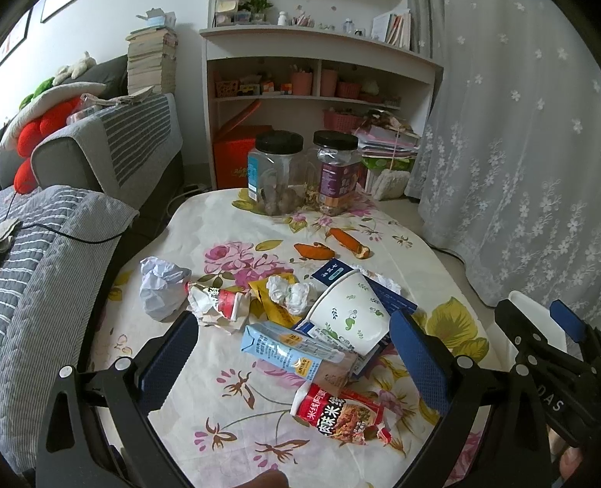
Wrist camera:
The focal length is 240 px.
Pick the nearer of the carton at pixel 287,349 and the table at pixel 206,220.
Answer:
the carton
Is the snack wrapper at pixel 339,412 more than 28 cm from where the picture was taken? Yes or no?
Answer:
no
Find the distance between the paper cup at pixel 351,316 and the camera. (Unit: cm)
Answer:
24.1 cm
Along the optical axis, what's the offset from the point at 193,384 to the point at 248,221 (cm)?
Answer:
24.6 cm
